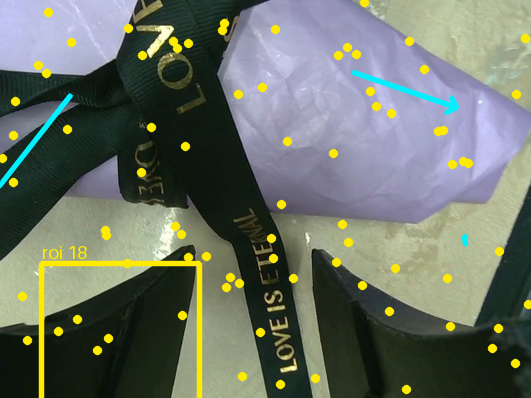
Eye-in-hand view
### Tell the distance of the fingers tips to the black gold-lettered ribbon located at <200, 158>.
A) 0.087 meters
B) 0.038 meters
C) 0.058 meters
C

